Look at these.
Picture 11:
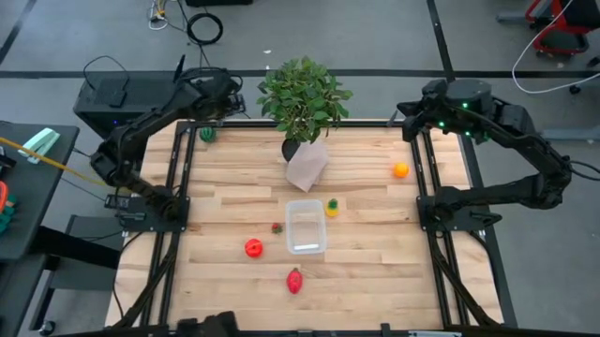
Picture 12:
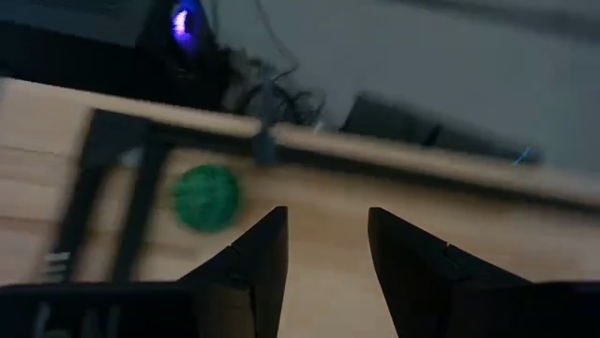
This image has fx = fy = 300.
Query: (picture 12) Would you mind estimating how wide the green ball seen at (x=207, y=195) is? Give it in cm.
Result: 5.4 centimeters.
